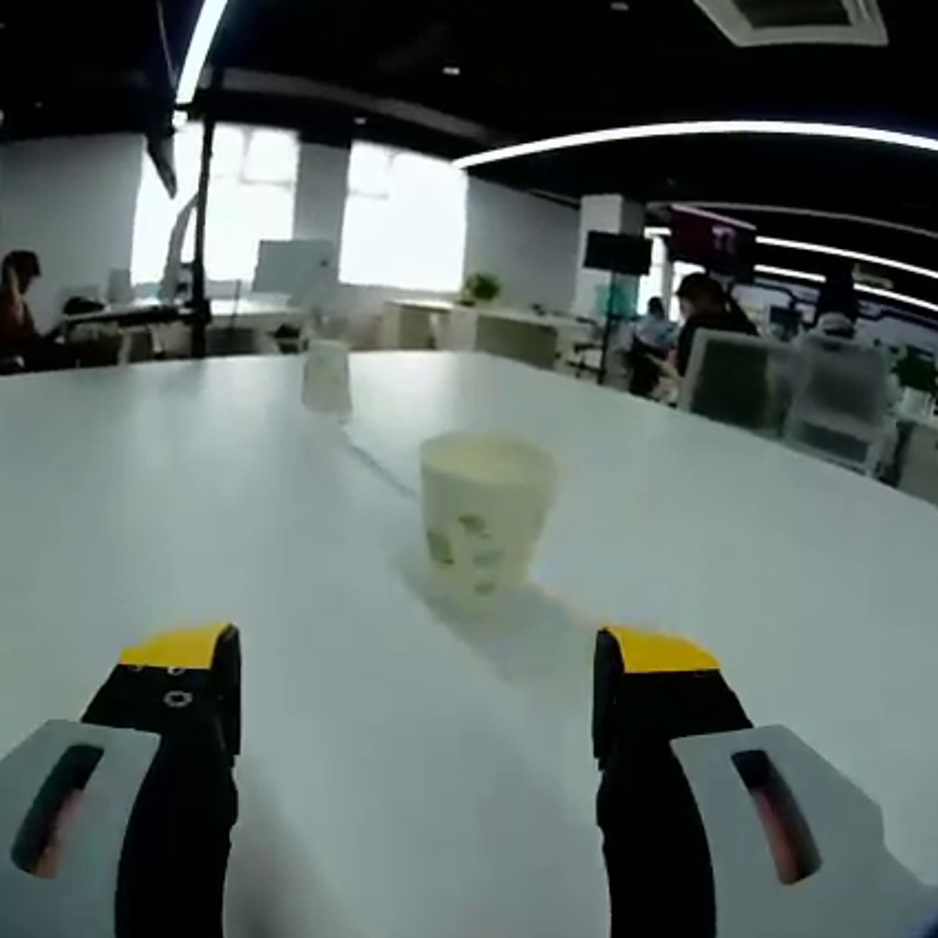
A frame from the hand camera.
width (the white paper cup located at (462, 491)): 59 mm
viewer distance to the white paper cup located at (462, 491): 202 mm
